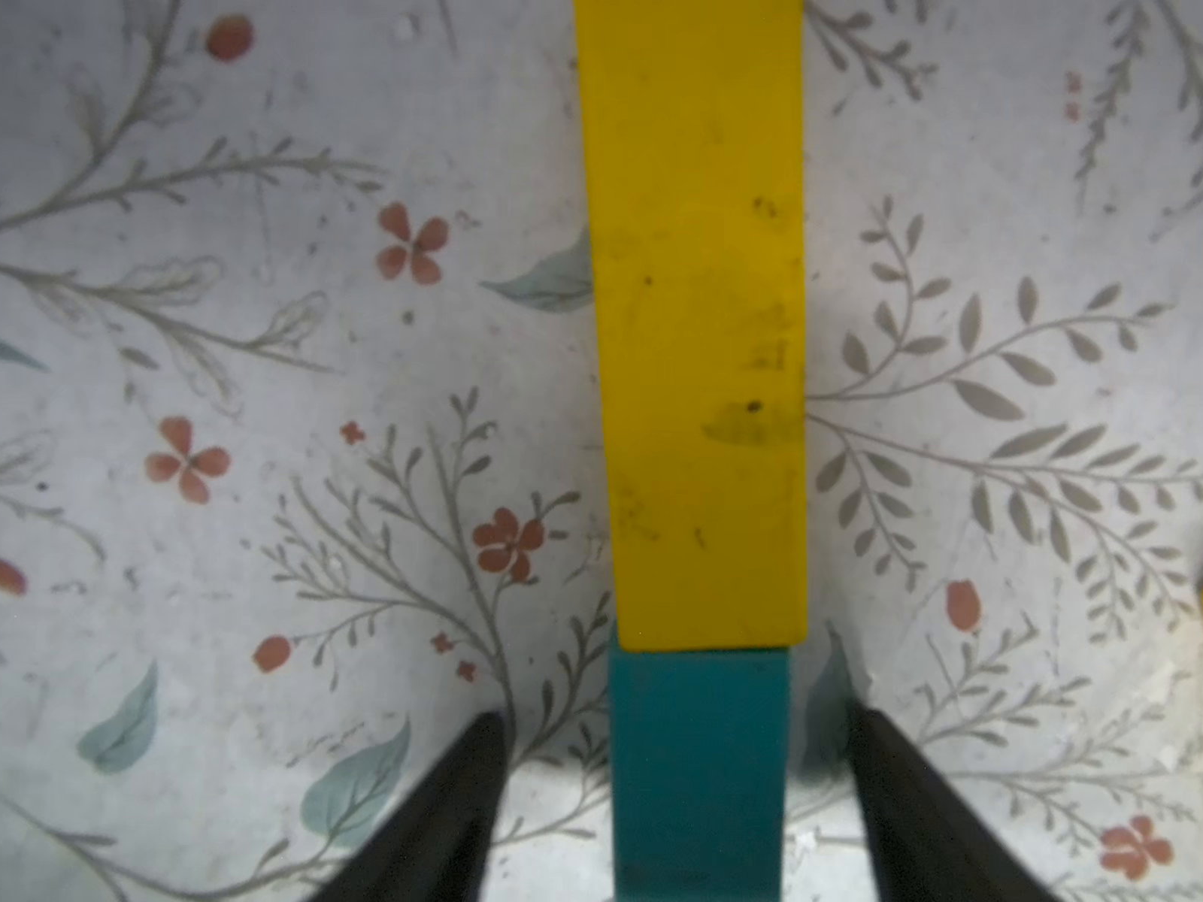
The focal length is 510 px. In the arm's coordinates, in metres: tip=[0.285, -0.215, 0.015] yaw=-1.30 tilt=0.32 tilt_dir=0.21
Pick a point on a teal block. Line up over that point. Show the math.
Teal block: pixel (697, 774)
Going straight down, the gripper lands at: (675, 737)
Error right in the picture ≈ 0.003 m
Error up in the picture ≈ 0.004 m
Picture right, in the arm's axes = (cos(yaw), sin(yaw)) = (cos(-1.30), sin(-1.30)) = (0.267, -0.964)
Picture up, in the arm's axes = (-sin(yaw), cos(yaw)) = (0.964, 0.267)
Move = error right * picture right + error up * picture up = 0.003 * (0.267, -0.964) + 0.004 * (0.964, 0.267) = (0.005, -0.002) m
Target = tip + move = (0.285, -0.215) + (0.005, -0.002) = (0.290, -0.217) m
Distance to move = sqrt(0.005^2 + (-0.002)^2) = 0.005 m
Lined up before moving (within 0.02 m)? 0.005 < 0.02, so yes
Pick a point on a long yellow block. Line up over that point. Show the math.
Long yellow block: pixel (697, 312)
Going straight down, the gripper lands at: (675, 737)
Error right in the picture ≈ 0.003 m
Error up in the picture ≈ 0.072 m
Picture right, in the arm's axes = (cos(yaw), sin(yaw)) = (cos(-1.30), sin(-1.30)) = (0.267, -0.964)
Picture up, in the arm's axes = (-sin(yaw), cos(yaw)) = (0.964, 0.267)
Move = error right * picture right + error up * picture up = 0.003 * (0.267, -0.964) + 0.072 * (0.964, 0.267) = (0.070, 0.016) m
Target = tip + move = (0.285, -0.215) + (0.070, 0.016) = (0.355, -0.199) m
Distance to move = sqrt(0.070^2 + 0.016^2) = 0.072 m
Lined up before moving (within 0.02 m)? 0.072 >= 0.02, so no
